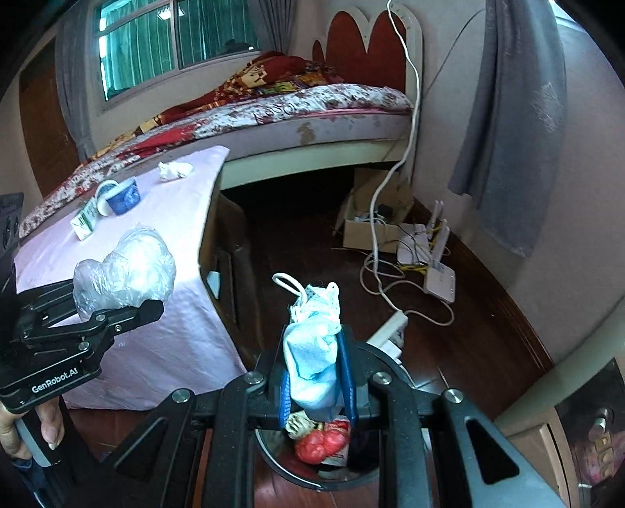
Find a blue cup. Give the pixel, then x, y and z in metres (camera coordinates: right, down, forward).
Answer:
(125,197), at (-0.377, -0.142, 0.351)

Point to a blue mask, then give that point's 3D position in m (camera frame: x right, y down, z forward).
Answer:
[313,360], at (-0.001, 0.035, 0.087)

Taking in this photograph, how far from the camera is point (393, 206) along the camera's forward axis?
0.978 meters

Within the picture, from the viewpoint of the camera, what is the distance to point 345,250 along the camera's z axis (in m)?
0.886

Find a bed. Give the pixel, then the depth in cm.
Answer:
(274,106), 63.7 cm

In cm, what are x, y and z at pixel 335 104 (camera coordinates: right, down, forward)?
(7.0, -56.5, 68.1)

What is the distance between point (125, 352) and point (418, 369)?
2.122 feet

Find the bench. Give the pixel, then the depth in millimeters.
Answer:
(176, 219), 301 millimeters

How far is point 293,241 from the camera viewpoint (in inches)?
37.18

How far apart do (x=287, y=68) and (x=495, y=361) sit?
5.628 feet

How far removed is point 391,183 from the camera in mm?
937

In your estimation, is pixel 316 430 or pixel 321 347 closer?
pixel 321 347

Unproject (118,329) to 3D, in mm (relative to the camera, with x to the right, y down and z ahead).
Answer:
(-115, 35, 102)

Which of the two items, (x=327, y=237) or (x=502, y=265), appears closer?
(x=502, y=265)

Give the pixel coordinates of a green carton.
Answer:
(84, 223)

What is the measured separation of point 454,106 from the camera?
569 millimetres

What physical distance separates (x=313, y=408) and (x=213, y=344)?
0.272m

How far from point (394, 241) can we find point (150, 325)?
2.509 ft

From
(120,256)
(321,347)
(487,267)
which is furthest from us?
(487,267)

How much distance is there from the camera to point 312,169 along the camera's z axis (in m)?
0.816

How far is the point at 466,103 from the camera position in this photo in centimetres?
51.5

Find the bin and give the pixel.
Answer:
(297, 475)

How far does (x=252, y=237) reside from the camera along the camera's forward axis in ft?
3.224
